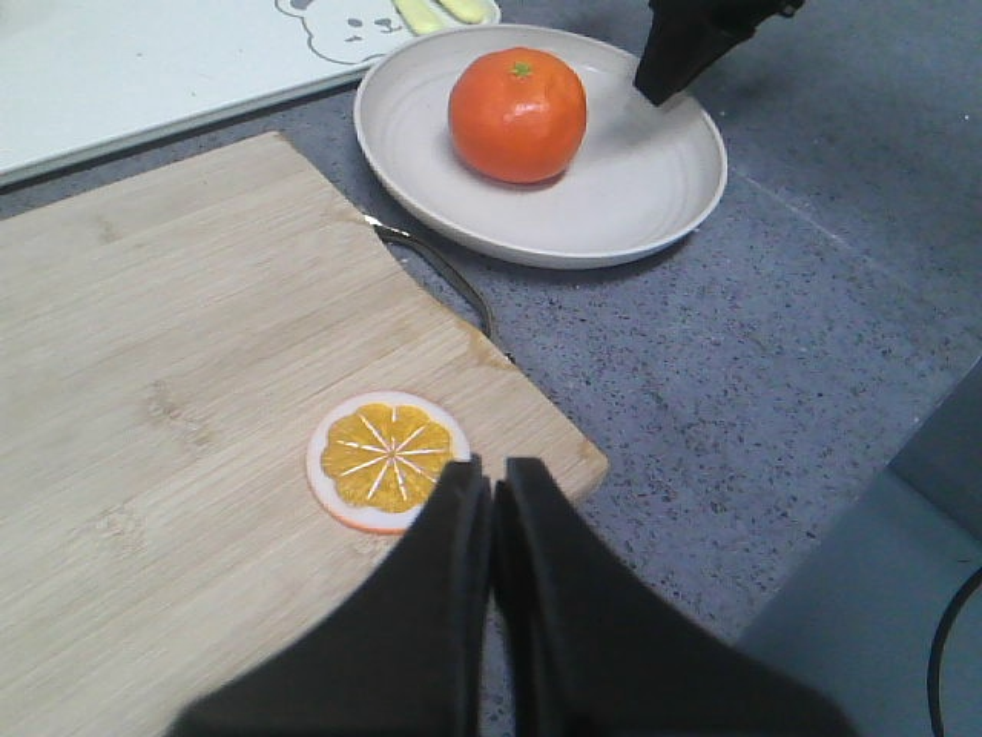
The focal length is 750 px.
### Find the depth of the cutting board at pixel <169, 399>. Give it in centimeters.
27.7

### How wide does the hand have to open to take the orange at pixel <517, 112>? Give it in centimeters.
7.0

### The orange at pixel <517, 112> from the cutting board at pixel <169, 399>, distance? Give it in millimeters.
205

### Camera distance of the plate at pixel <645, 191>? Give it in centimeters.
41.8

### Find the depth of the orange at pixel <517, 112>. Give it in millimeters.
366

